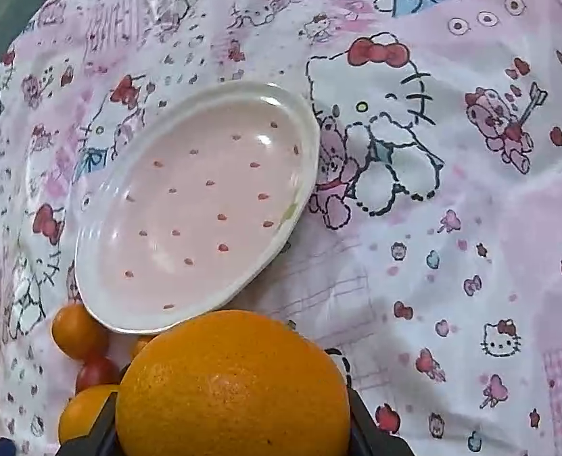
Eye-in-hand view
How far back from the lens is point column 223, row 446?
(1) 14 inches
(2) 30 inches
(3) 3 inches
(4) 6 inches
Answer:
(3) 3 inches
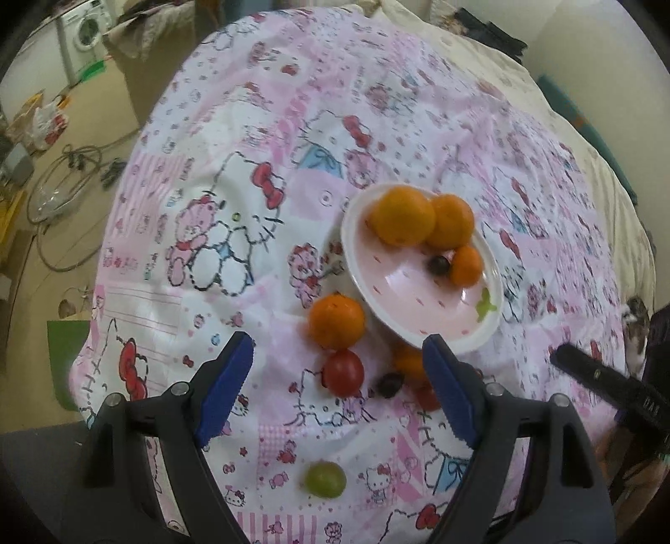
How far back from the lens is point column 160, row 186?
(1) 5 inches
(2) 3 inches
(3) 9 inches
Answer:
(3) 9 inches
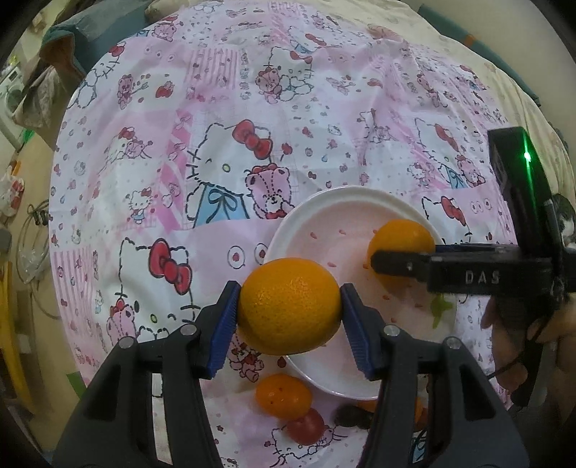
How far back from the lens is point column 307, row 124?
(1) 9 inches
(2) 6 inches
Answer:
(1) 9 inches
